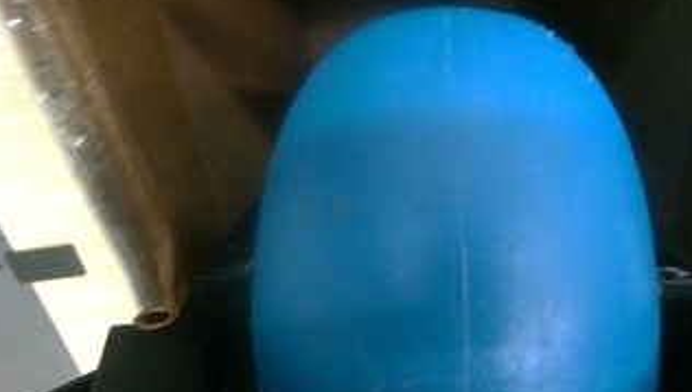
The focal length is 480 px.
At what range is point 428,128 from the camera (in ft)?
0.220

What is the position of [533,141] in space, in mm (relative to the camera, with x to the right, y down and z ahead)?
(27, -8, 66)

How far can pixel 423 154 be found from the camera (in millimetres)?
66

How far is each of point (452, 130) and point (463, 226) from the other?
14mm

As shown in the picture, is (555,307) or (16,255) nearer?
(555,307)

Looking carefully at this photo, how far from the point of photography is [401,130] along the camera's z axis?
68mm

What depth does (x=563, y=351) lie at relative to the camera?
5.9cm

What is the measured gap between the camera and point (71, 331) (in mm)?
306

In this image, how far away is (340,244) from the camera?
6.6 centimetres

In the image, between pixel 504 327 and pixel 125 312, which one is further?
pixel 125 312

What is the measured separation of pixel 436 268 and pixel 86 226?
10.38 inches

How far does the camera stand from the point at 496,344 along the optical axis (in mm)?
59

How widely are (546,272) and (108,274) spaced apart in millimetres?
279

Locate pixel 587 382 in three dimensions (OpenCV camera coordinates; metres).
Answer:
(0.032, 0.024, 0.059)

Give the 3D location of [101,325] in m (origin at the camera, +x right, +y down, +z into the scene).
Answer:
(-0.151, 0.080, 0.299)

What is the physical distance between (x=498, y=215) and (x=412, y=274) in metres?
0.014

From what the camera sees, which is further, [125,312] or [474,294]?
[125,312]

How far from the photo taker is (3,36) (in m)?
0.240

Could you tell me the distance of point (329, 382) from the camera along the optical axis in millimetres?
62
